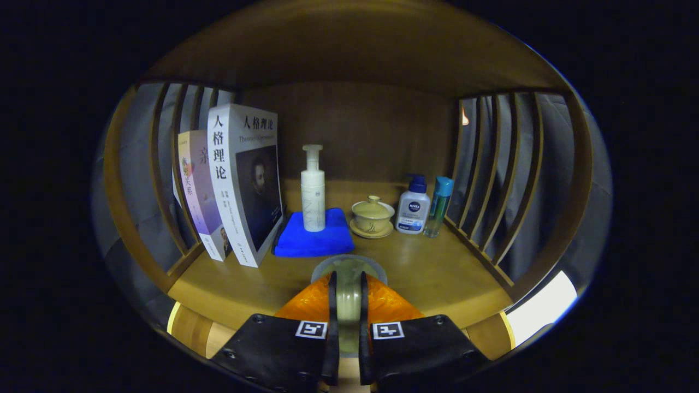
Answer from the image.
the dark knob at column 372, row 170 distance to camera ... No dark knob in this image
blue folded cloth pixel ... column 308, row 237
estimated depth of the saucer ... 13 inches
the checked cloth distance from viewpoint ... No checked cloth visible
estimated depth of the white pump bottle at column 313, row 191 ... 12 inches
